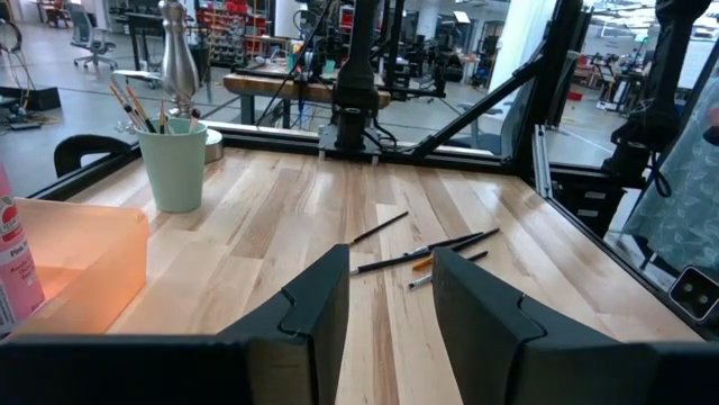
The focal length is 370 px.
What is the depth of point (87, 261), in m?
0.35
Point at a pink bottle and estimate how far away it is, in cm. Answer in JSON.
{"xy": [20, 288], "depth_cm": 26.0}
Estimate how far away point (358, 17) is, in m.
0.66
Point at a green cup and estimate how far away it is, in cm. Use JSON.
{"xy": [173, 151], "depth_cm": 43.4}
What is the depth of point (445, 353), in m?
0.31
